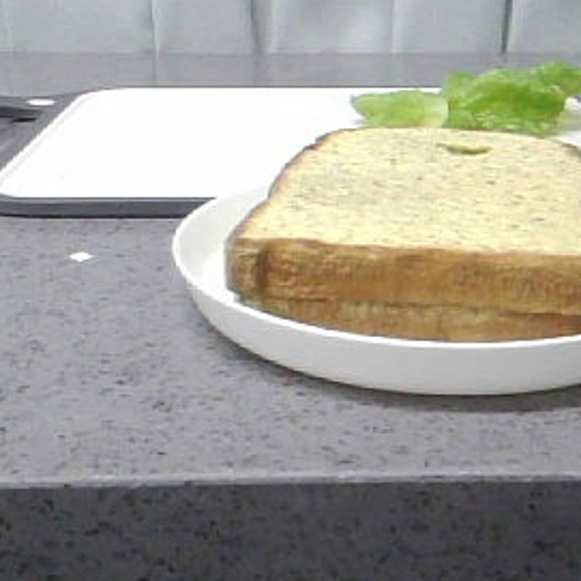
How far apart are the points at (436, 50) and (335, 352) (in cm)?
61.3
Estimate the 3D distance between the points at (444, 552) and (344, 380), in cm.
5.5
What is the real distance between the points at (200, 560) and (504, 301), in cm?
10.9
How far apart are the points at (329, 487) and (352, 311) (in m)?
0.068
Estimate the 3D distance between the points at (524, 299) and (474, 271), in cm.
1.6
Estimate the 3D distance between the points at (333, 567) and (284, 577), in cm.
1.3
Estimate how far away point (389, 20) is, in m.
0.850
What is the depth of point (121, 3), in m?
0.828
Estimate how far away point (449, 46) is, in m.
0.845
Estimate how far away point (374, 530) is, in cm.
26.8
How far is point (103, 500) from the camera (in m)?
0.262
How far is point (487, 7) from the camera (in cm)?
83.4
